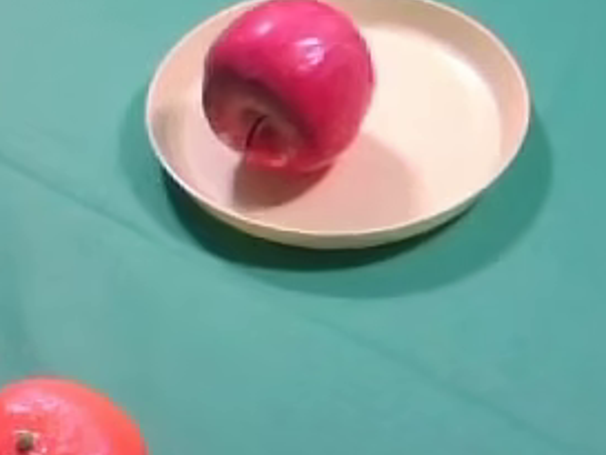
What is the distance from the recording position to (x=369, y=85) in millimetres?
496

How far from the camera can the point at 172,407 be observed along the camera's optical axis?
0.441 m

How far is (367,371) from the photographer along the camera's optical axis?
17.72 inches

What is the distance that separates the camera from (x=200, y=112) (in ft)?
1.830

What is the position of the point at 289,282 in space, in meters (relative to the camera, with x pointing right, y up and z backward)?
(-0.006, -0.025, -0.484)

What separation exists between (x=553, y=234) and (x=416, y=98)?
109 millimetres

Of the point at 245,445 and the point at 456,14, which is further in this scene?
the point at 456,14

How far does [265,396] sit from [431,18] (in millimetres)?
247

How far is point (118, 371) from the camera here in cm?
45.4

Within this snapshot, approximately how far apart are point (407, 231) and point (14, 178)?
7.76 inches

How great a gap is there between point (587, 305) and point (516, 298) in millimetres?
30

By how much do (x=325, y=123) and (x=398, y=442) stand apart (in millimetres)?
144

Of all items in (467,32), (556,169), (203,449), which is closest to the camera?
(203,449)

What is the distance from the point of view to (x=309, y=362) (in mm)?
455

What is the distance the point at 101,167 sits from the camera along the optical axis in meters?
0.540

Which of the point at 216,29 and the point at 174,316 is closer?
the point at 174,316

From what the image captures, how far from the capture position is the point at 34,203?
1.722 feet

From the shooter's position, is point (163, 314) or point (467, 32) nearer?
point (163, 314)

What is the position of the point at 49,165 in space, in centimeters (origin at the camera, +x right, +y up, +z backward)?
(-12.6, 3.1, -54.3)

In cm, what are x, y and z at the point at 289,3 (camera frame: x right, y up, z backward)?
(-0.6, 9.8, -48.5)

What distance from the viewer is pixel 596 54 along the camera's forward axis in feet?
1.933

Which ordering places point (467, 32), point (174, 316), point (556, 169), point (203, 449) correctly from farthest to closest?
point (467, 32) → point (556, 169) → point (174, 316) → point (203, 449)

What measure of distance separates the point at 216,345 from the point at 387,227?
9.0cm
